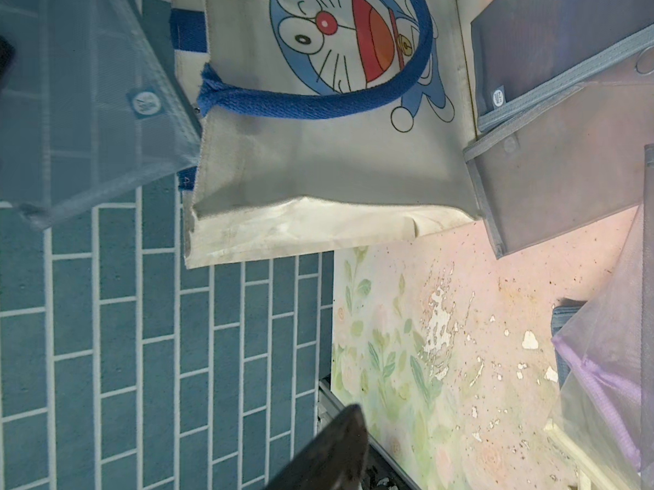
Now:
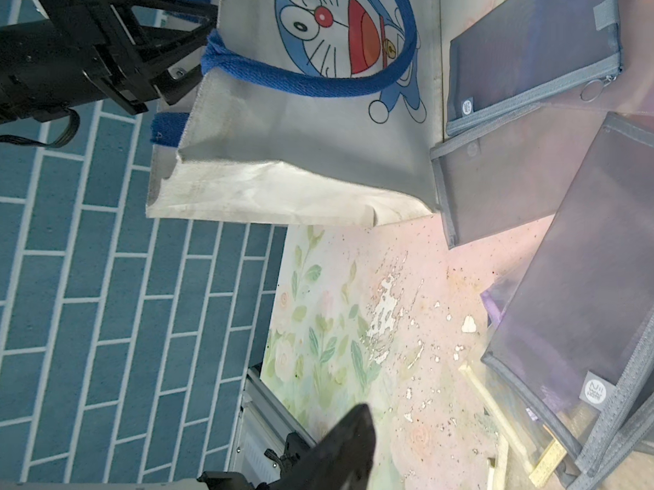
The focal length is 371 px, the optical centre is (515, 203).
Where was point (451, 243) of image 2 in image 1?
[499, 253]
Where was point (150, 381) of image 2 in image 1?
[232, 404]
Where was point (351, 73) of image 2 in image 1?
[365, 82]
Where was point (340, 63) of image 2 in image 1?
[353, 73]
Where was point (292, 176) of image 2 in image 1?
[320, 208]
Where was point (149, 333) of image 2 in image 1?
[223, 360]
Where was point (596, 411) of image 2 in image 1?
out of view
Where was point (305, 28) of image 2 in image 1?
[308, 40]
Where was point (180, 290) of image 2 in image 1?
[244, 317]
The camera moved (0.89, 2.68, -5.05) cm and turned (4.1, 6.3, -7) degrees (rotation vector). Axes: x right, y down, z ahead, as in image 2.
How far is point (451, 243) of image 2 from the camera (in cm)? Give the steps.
Same point in image 1: (499, 253)
Lens distortion: small
Corrected for the turn = (499, 253) rotated by (-4.1, -6.3, 7) degrees = (450, 276)
Disparity in y = 276 - 243 = 33 px
Pixels from centre = 276 - 203 = 73 px
Depth = (focal length * move down - pixels from centre * move ahead) / disparity = (371 * 2.68 - 73 * (-5.05)) / 33 = (994.28 - (-368.65)) / 33 = 1362.93 / 33 = 41.3 cm
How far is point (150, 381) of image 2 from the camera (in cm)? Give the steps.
Same point in image 1: (232, 404)
Lens distortion: small, but non-square pixels can throw off triangulation
Estimated depth ~ 59.1 cm
